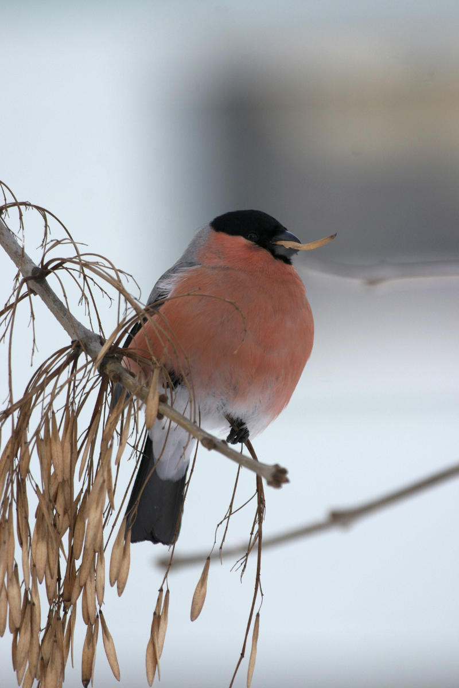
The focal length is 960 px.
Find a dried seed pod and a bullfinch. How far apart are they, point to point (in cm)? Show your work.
Dried seed pod: at (24, 640), depth ≈ 34.5 cm
Bullfinch: at (217, 353), depth ≈ 43.7 cm
Difference in the image plane ≈ 12.3 cm
Depth difference = 43.7 - 34.5 = 9.2 cm
Total distance = √(difference in the image plane² + depth difference²) = √(12.3² + 9.2²) = 15.4 cm
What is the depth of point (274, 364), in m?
0.45
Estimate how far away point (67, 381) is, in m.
0.35
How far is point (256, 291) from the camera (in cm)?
45.9
